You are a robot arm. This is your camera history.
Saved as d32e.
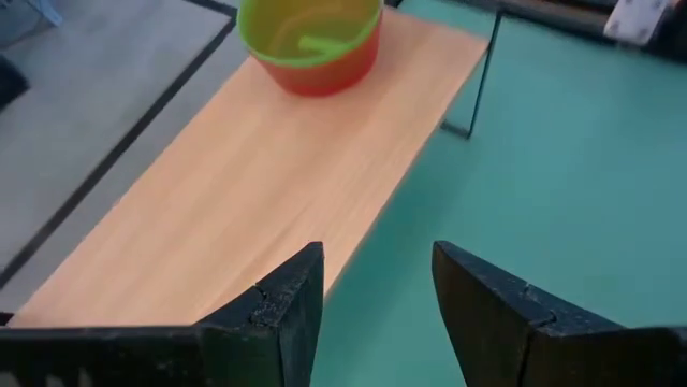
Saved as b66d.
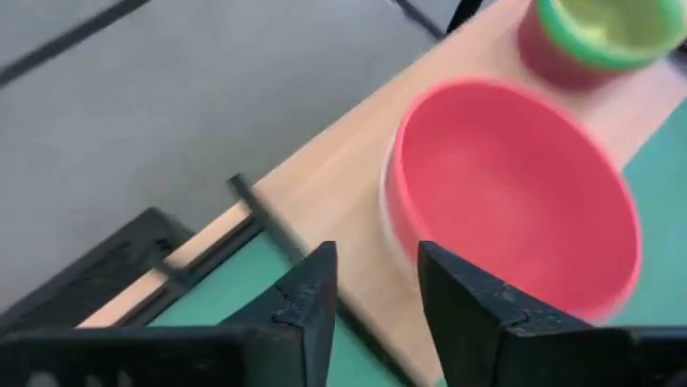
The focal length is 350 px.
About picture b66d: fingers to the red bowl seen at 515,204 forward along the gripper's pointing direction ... 0.140 m
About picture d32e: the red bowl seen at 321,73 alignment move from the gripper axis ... Left: 0.030 m, up: 0.053 m
